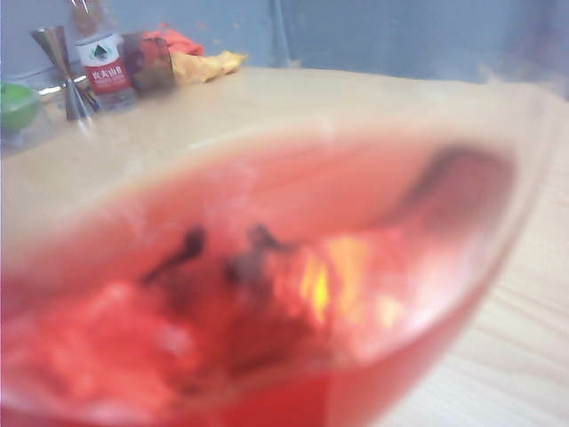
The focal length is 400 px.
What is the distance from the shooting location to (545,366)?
0.199 m

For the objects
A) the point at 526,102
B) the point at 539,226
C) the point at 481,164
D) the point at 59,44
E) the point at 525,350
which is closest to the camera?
the point at 525,350

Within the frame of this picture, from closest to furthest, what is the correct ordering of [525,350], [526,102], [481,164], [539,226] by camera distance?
1. [525,350]
2. [539,226]
3. [481,164]
4. [526,102]

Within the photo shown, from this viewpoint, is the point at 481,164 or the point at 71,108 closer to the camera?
the point at 481,164

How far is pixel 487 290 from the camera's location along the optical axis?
24.8 cm

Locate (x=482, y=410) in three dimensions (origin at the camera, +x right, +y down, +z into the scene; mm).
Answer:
(88, 91, 186)

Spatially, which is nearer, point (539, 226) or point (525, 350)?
point (525, 350)

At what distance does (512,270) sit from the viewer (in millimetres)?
258

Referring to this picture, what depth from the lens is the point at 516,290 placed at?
0.244m

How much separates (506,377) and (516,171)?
0.708ft

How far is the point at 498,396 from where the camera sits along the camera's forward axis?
7.49 inches

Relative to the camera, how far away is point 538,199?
0.319 metres

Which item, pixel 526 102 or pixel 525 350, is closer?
pixel 525 350

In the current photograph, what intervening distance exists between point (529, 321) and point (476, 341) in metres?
0.033

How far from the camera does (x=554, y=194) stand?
321mm

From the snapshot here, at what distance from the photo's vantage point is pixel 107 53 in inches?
28.97

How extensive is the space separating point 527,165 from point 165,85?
2.363 ft

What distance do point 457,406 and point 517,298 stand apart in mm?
84

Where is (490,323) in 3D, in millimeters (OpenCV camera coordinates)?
(112, 62, 227)

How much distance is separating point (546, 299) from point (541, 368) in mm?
51

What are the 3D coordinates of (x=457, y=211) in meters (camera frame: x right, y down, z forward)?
(0.129, -0.001, 0.313)

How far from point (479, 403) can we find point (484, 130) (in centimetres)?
32.5

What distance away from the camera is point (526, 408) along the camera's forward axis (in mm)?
183
